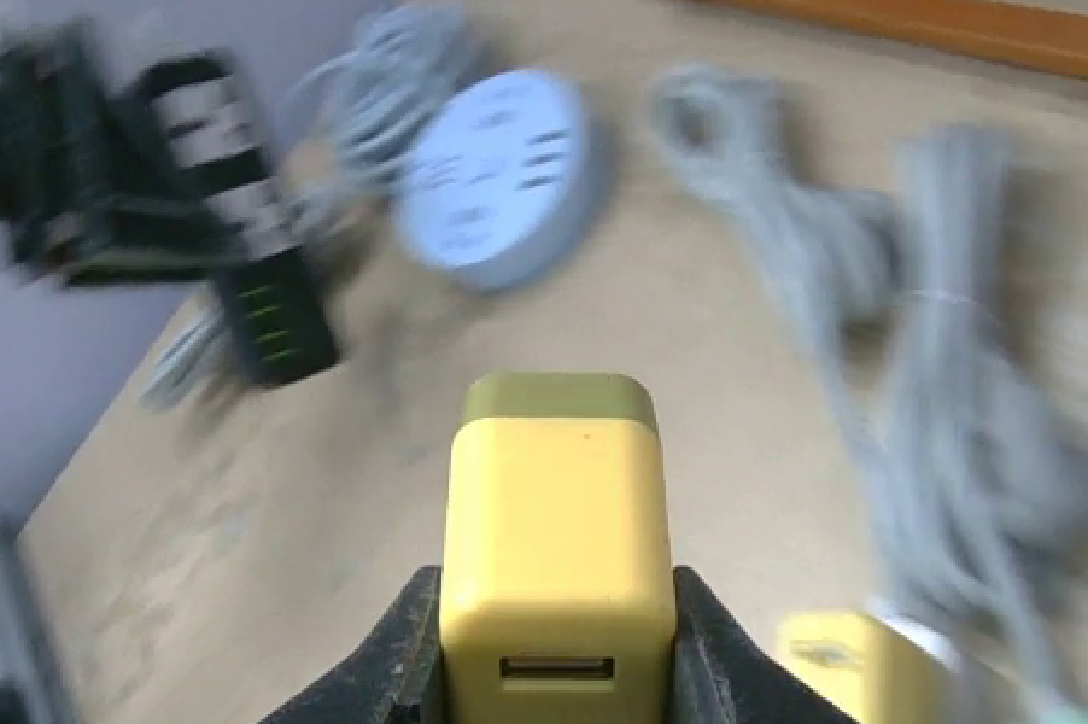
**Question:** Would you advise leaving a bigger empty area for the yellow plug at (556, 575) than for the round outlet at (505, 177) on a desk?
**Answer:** No

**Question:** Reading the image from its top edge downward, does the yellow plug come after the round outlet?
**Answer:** Yes

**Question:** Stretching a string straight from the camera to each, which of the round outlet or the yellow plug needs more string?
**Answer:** The round outlet

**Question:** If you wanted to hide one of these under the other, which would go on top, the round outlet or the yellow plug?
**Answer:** The round outlet

